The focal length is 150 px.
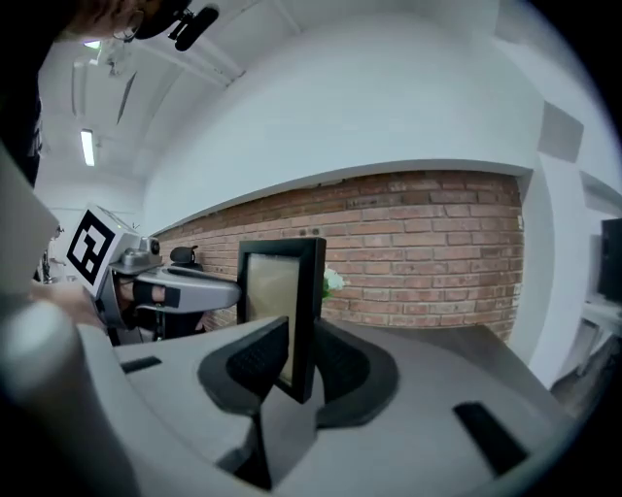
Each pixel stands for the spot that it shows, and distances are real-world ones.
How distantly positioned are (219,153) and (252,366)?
50.14 inches

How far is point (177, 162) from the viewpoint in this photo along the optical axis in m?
1.328

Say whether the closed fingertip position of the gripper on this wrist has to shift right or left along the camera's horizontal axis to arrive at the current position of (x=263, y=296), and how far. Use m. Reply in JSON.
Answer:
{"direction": "left", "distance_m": 0.029}

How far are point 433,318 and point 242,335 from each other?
77.5cm

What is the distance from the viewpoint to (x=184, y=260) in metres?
1.063

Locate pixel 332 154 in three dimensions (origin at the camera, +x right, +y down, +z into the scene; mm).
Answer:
(120, -385, 536)

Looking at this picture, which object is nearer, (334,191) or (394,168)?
(394,168)

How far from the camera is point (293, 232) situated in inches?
30.81

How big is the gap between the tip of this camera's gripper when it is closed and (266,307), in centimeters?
3.3

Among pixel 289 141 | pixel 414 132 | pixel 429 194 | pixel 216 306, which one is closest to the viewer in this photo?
pixel 216 306

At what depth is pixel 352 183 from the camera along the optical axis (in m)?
0.637

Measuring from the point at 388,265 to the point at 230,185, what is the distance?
3.157ft

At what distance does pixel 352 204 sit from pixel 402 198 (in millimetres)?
226

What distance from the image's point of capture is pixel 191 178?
1.086m

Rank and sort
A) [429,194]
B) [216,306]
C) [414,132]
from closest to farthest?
[216,306] < [414,132] < [429,194]

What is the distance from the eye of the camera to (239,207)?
3.171ft

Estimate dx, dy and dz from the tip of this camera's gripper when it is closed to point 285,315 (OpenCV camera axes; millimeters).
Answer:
(-8, 4, 9)

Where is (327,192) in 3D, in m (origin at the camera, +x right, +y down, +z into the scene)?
(0.116, -0.276, 0.693)

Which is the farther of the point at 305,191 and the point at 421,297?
the point at 305,191

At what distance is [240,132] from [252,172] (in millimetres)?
387

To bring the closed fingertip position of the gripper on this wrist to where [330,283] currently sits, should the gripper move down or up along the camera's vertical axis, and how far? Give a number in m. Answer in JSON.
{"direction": "down", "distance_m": 0.070}

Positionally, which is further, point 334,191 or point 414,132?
point 334,191

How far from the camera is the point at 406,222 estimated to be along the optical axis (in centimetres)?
54.2

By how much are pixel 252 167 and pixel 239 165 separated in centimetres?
12.4

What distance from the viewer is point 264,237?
86.9 cm

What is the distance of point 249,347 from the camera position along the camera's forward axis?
0.210ft

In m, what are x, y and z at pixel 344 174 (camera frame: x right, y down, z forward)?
(0.171, -0.311, 0.564)
